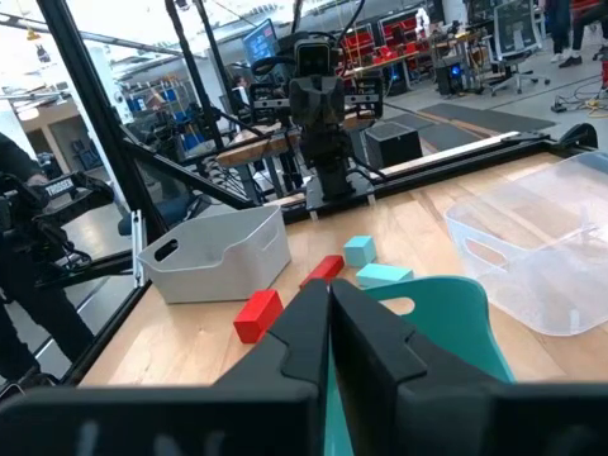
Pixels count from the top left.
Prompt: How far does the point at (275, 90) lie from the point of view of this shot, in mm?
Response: 582 millimeters

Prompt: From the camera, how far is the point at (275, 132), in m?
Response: 1.995 meters

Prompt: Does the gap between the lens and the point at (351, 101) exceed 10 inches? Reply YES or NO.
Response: YES

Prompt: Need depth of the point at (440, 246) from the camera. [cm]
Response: 50.5 centimeters

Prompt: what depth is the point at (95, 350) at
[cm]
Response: 50.8 centimeters

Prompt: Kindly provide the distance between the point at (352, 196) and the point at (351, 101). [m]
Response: 0.171 meters

